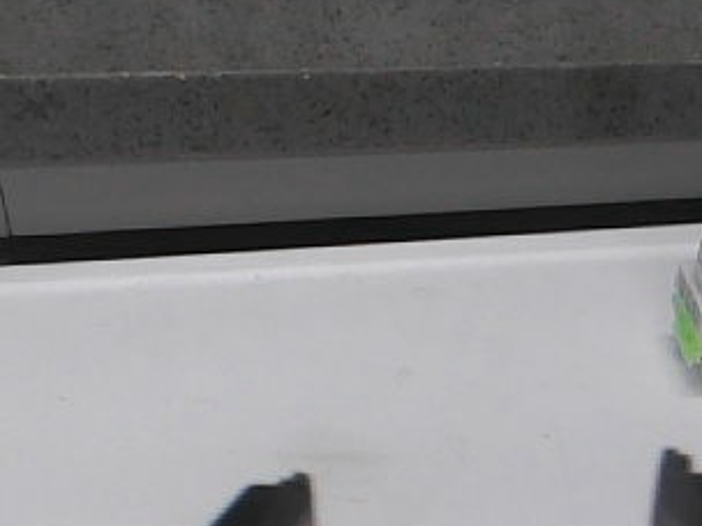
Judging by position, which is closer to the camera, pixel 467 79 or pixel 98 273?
pixel 467 79

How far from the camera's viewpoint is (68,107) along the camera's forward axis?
0.47 m

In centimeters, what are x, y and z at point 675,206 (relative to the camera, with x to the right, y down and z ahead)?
(16.1, -2.8, 55.1)

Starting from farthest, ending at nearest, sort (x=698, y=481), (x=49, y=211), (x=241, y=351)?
(x=49, y=211)
(x=241, y=351)
(x=698, y=481)

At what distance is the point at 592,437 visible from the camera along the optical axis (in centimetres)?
44.4

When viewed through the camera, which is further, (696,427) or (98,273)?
(98,273)

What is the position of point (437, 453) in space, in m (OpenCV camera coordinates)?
(0.034, 0.074, 0.439)

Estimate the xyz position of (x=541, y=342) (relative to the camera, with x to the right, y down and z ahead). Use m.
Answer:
(0.083, 0.035, 0.485)

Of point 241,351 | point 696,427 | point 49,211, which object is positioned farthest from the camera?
point 49,211

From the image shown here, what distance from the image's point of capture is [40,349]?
0.48 meters

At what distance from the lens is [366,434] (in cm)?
44.7

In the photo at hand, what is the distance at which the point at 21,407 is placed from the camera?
45.9cm

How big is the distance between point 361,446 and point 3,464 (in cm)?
13.1

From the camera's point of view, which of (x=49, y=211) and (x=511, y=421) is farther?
(x=49, y=211)

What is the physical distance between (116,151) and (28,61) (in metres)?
0.05

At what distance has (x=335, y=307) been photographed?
0.50m

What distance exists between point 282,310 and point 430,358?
7.0 cm

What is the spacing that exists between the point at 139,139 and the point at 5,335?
0.10 metres

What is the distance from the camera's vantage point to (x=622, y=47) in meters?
0.48

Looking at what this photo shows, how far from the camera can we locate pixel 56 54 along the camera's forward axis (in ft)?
1.54

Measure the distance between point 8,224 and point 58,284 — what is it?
0.04 m

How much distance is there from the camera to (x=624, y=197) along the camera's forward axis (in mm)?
545

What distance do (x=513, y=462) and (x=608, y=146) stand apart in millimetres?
170
